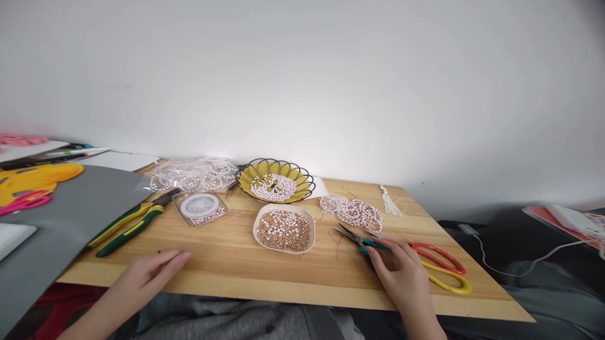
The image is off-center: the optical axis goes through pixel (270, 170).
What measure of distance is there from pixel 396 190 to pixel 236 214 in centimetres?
55.1

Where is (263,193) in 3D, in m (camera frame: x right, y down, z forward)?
(-0.019, 0.083, 0.399)

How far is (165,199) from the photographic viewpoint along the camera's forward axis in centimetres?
35.9

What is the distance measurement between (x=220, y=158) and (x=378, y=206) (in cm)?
52.7

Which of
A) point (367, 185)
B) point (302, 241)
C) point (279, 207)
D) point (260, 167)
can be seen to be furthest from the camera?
point (367, 185)

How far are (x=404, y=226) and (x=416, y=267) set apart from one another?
185mm

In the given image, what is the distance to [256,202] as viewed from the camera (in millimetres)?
407

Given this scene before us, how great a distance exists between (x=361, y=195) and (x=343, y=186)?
6.4 centimetres

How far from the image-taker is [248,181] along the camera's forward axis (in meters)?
0.432

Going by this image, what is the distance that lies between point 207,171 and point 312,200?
321 mm

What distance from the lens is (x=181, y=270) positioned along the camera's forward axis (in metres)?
0.254

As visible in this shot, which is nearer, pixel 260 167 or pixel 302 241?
pixel 302 241

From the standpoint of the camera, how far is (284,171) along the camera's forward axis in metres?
0.484

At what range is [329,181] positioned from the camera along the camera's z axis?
1.676 ft

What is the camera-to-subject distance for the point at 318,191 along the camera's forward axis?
0.453m

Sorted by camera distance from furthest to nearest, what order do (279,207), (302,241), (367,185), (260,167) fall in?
(367,185)
(260,167)
(279,207)
(302,241)

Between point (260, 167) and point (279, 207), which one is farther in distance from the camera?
point (260, 167)

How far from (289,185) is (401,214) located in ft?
1.114

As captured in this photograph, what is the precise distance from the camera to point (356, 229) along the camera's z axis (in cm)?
35.9

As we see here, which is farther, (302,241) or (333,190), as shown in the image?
(333,190)

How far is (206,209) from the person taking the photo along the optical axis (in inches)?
13.76

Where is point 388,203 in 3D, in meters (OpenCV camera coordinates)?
(0.367, 0.133, 0.459)

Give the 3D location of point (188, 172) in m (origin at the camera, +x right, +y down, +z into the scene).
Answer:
(-0.233, 0.008, 0.417)
